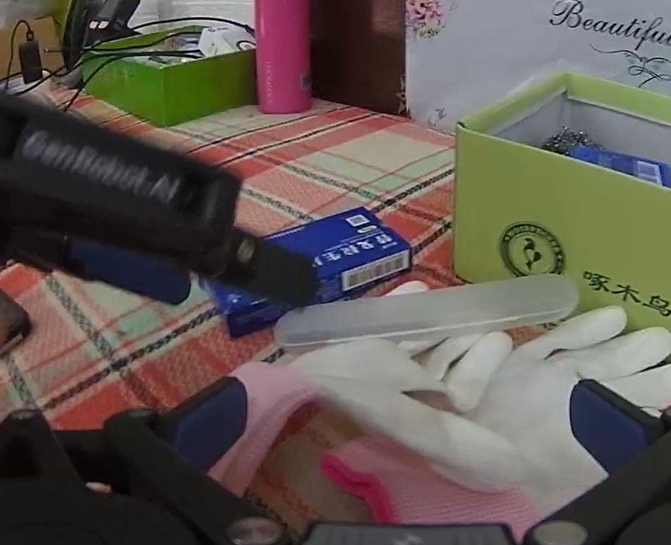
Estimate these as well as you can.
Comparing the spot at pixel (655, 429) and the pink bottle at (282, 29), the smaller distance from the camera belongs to the spot at pixel (655, 429).
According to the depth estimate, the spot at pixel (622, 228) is 19.7 cm from the camera.
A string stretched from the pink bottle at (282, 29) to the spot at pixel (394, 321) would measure 42.4 cm.
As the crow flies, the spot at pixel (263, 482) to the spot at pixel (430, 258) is 16.7 cm.
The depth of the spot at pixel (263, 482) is 18.2 cm.
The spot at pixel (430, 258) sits 29.8 cm from the camera.
